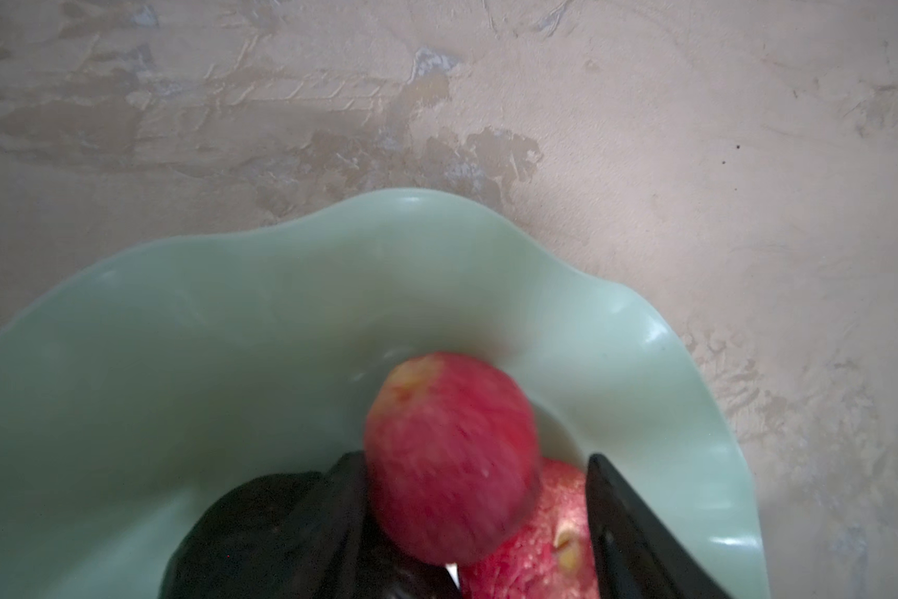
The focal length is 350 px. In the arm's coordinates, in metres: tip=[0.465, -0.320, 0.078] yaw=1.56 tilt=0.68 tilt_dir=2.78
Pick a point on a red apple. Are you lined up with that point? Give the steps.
Red apple: pixel (452, 456)
Going straight down, the gripper lands at: (471, 477)
Error right in the picture: about -0.006 m
Error up in the picture: about 0.007 m
Picture right, in the arm's axes = (cos(yaw), sin(yaw)) = (cos(1.56), sin(1.56)) = (0.011, 1.000)
Picture up, in the arm's axes = (-sin(yaw), cos(yaw)) = (-1.000, 0.011)
Move = error right * picture right + error up * picture up = -0.006 * (0.011, 1.000) + 0.007 * (-1.000, 0.011) = (-0.007, -0.006) m
New position = tip + move = (0.465, -0.320) + (-0.007, -0.006) = (0.458, -0.326) m
Distance to move = sqrt((-0.007)^2 + (-0.006)^2) = 0.009 m
Lined up (within 0.02 m)? 0.009 < 0.02, so yes
